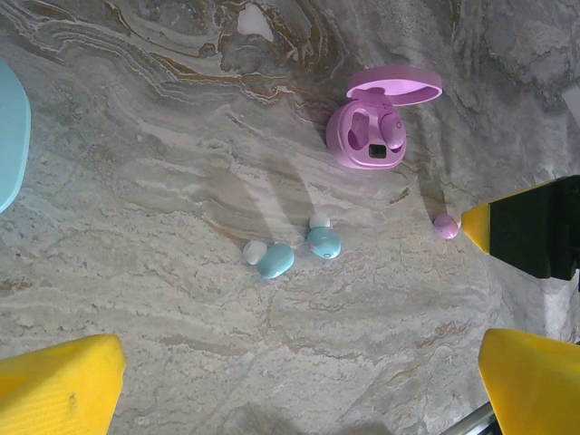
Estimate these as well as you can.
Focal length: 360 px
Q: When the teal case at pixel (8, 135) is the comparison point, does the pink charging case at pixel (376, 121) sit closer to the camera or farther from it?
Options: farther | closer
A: farther
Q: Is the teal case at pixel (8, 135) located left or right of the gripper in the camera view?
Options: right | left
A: left
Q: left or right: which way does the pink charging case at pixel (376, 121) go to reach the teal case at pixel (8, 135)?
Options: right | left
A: left
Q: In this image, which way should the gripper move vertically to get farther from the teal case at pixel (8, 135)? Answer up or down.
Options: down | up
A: down
